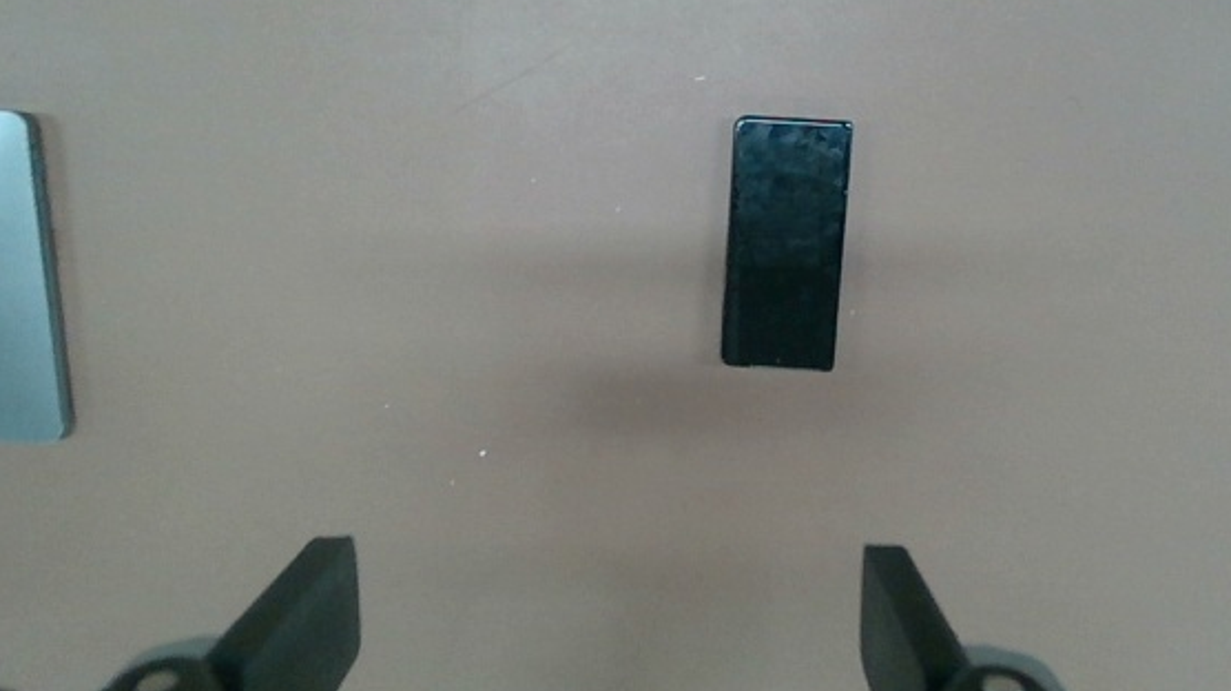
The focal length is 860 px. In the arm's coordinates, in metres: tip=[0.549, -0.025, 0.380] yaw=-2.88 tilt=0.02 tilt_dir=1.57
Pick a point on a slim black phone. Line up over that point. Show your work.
Slim black phone: pixel (787, 242)
Where the gripper would land: (654, 263)
Error right in the picture ≈ 0.083 m
Error up in the picture ≈ 0.013 m
Picture right, in the arm's axes = (cos(yaw), sin(yaw)) = (cos(-2.88), sin(-2.88)) = (-0.966, -0.259)
Picture up, in the arm's axes = (-sin(yaw), cos(yaw)) = (0.259, -0.966)
Move = error right × picture right + error up × picture up = 0.083 × (-0.966, -0.259) + 0.013 × (0.259, -0.966) = (-0.077, -0.034) m
New position = tip + move = (0.549, -0.025) + (-0.077, -0.034) = (0.472, -0.059) m
Distance to move = √((-0.077)² + (-0.034)²) = 0.084 m
Lined up to begin with (within 0.02 m)? 0.084 ≥ 0.02, so no
